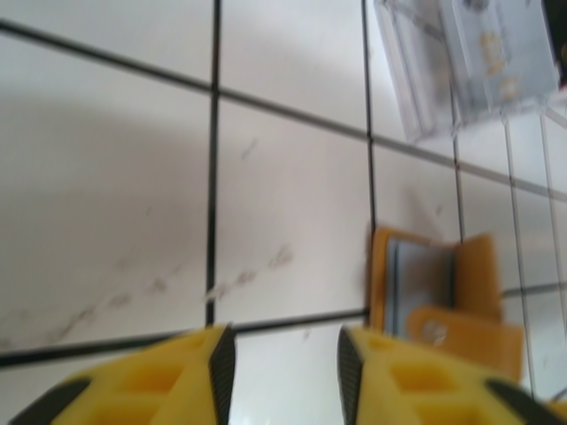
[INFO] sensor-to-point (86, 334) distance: 11.1 centimetres
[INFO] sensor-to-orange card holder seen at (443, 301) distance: 20.3 centimetres
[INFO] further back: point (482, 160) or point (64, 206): point (482, 160)
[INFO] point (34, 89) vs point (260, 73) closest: point (34, 89)
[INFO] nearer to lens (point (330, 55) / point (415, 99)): point (330, 55)
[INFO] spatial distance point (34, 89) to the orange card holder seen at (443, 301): 21.6 centimetres
